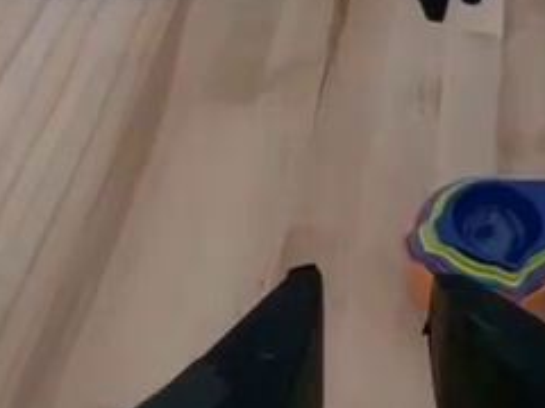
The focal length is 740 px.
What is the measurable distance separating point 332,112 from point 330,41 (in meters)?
0.080

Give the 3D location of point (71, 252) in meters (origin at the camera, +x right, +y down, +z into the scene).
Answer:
(-0.132, 0.032, 0.498)

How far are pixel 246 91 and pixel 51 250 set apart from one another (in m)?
0.189

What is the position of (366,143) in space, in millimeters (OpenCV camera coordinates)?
(69, -44, 533)

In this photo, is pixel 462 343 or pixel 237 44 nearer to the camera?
pixel 462 343

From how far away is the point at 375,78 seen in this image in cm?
57.3

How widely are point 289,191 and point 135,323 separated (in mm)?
136

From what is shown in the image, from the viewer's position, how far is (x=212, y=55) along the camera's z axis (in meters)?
0.600

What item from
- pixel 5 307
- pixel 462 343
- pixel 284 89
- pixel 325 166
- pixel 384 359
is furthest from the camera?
pixel 284 89

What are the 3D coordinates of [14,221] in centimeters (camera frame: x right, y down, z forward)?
(-17.6, 1.1, 51.8)

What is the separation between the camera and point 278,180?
1.705 feet

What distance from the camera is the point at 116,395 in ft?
1.431

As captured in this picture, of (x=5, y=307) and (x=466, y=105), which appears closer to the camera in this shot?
(x=5, y=307)

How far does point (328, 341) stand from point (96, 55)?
1.047 ft

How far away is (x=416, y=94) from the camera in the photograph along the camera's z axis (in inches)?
22.02

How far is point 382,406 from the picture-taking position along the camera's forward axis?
1.374 feet

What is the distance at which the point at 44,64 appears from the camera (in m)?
0.609

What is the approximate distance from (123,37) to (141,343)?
0.284m

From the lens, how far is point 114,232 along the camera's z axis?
1.654 ft

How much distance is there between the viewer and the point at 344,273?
0.472 meters

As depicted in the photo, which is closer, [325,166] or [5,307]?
[5,307]

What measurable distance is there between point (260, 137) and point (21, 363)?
0.729ft

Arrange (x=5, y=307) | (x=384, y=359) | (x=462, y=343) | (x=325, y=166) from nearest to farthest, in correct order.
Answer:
(x=462, y=343) < (x=384, y=359) < (x=5, y=307) < (x=325, y=166)
